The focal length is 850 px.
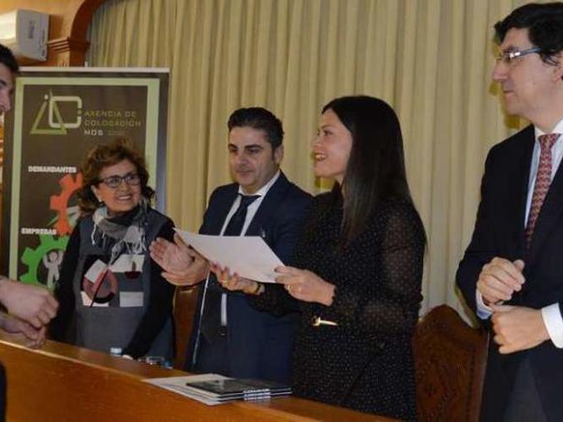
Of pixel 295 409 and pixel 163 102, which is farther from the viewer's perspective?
pixel 163 102

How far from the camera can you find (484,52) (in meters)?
3.51

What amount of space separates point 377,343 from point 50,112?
3.05 metres

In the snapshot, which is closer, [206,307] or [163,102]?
[206,307]

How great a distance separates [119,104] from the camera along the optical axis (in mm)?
4622

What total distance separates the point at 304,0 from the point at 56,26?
201cm

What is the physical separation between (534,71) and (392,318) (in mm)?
723

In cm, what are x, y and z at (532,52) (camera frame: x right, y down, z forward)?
(56, -35, 189)

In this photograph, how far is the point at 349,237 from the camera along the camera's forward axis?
2302 millimetres

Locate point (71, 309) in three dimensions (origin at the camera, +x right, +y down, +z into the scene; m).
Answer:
(-0.78, 0.37, 3.15)

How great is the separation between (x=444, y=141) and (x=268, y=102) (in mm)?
1100

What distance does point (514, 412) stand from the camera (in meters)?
1.81

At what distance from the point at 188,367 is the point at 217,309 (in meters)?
0.24

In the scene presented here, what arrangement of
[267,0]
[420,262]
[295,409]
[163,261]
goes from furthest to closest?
[267,0], [163,261], [420,262], [295,409]

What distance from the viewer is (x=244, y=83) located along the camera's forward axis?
4.49m

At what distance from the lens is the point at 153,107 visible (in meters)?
4.57

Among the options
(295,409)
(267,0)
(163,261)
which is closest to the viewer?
(295,409)

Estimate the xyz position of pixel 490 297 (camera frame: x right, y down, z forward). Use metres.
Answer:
(0.44, 0.18, 1.78)

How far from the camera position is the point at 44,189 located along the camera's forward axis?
473cm

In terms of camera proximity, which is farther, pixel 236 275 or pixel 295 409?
pixel 236 275

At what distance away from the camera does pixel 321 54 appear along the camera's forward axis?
4162mm

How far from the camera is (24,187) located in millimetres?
4766

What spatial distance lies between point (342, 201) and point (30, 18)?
372 cm
